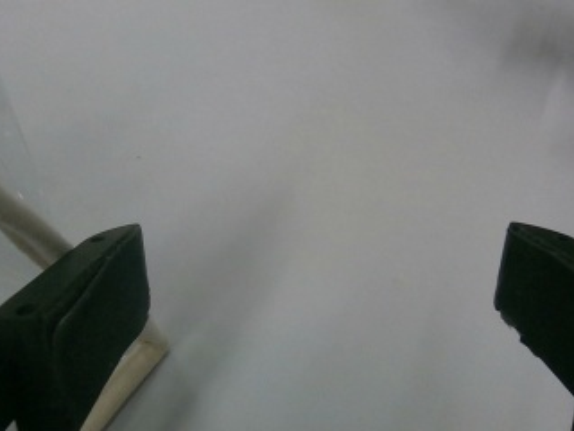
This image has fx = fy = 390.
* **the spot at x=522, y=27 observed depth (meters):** 0.369
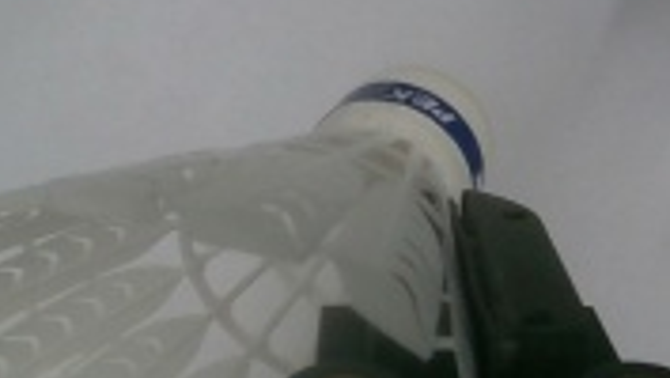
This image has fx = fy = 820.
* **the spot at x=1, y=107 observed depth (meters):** 0.259
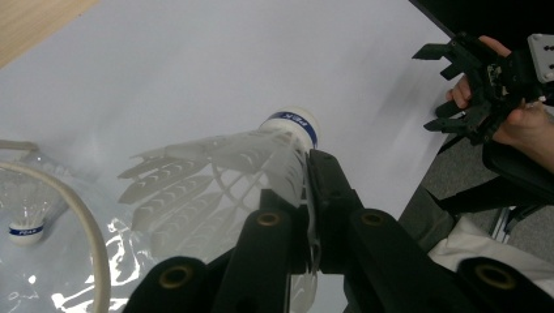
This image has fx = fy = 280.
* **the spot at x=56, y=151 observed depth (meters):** 0.316
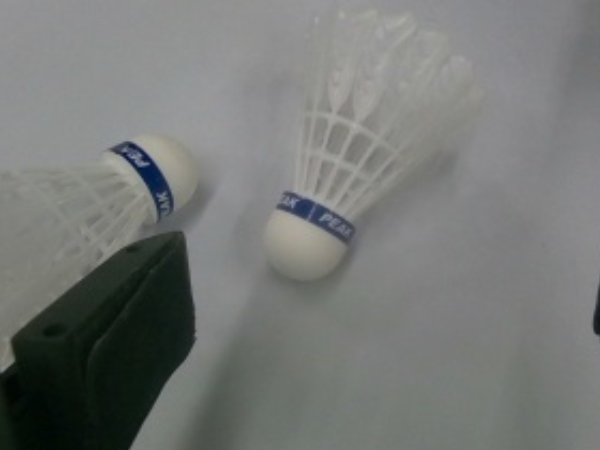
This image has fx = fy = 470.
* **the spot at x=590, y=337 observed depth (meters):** 0.158
